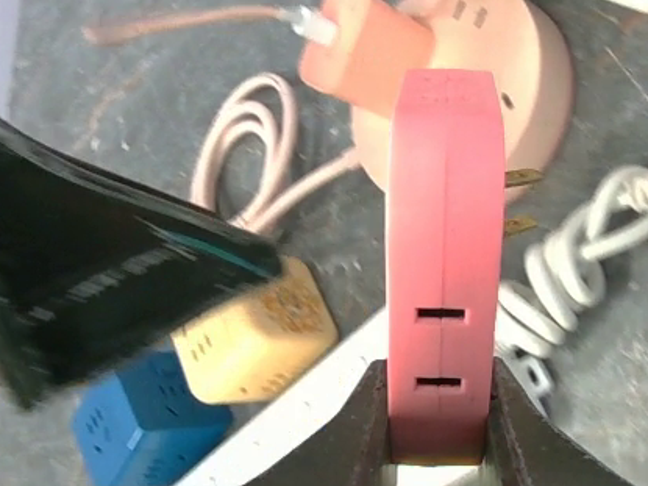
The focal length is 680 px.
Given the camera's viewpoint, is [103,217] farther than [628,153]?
No

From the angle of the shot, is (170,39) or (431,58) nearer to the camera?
(431,58)

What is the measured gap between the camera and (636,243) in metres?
0.230

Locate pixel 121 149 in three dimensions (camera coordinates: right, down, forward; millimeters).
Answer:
(-147, -68, 545)

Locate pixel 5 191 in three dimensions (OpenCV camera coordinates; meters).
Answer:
(-0.079, -0.012, 0.190)

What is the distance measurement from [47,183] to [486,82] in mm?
132

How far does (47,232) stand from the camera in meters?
0.196

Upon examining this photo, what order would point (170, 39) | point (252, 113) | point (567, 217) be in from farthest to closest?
point (170, 39)
point (252, 113)
point (567, 217)

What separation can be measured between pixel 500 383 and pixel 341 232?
244 mm

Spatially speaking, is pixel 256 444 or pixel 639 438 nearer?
pixel 639 438

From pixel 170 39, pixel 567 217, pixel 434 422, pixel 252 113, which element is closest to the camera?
pixel 434 422

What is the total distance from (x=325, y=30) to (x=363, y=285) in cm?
13.0

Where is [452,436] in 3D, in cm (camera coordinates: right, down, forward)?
(2.1, 3.2, 10.8)

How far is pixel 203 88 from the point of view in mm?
474

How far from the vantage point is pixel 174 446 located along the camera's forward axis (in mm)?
385

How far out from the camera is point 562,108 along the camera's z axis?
10.47 inches

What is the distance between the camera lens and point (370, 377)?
12.9cm

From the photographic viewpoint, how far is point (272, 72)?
0.422 metres

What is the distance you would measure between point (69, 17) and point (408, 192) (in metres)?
0.616

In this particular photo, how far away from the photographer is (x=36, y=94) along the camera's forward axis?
2.202 feet

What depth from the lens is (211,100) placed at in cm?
46.6

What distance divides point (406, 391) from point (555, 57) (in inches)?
7.81

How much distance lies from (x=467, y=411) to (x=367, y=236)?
243 mm
